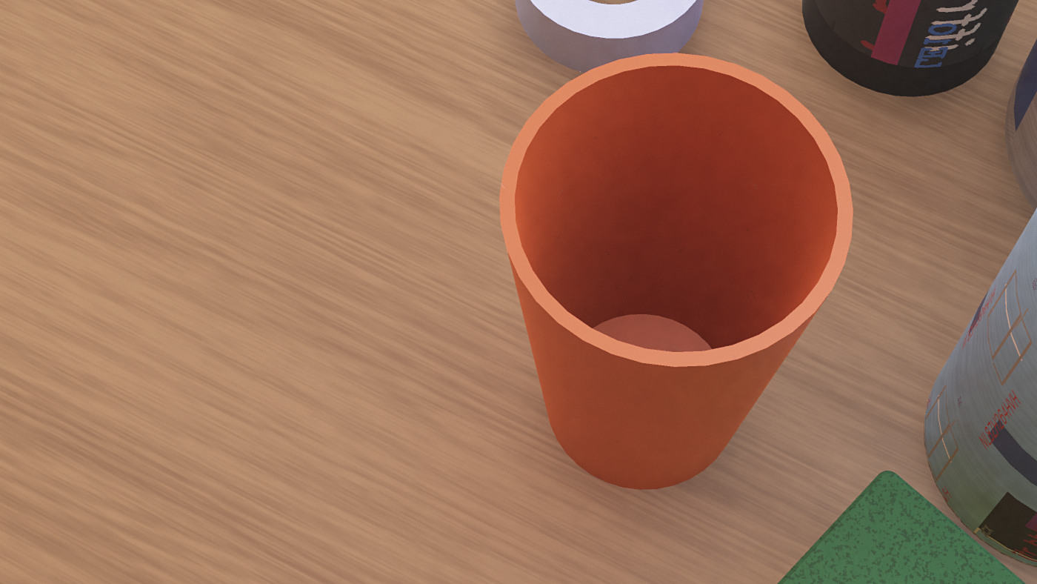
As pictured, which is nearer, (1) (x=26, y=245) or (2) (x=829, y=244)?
(2) (x=829, y=244)

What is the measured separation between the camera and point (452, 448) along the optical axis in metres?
0.43

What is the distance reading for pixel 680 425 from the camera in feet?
1.21

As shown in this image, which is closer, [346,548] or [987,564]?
[987,564]

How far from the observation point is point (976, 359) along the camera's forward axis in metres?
0.38

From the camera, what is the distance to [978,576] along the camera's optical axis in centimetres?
37.9

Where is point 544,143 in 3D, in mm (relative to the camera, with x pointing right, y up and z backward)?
(5, 31, -354)

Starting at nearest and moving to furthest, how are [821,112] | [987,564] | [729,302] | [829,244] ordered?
1. [829,244]
2. [987,564]
3. [729,302]
4. [821,112]

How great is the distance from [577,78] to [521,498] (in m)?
0.12

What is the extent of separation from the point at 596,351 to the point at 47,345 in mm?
177

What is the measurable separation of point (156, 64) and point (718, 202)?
17.7cm

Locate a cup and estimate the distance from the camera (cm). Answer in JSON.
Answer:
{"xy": [668, 255], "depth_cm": 41.7}

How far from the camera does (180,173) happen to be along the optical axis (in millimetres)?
465

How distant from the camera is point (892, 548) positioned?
38.2cm

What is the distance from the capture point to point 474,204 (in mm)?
460

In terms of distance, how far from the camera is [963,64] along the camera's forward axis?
464 millimetres

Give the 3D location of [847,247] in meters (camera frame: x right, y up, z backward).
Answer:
(0.064, 0.009, -0.336)
